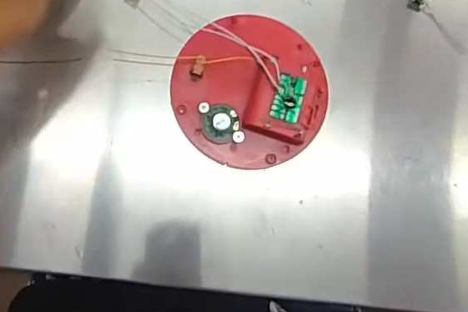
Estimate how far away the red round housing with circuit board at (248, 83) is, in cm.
36.3
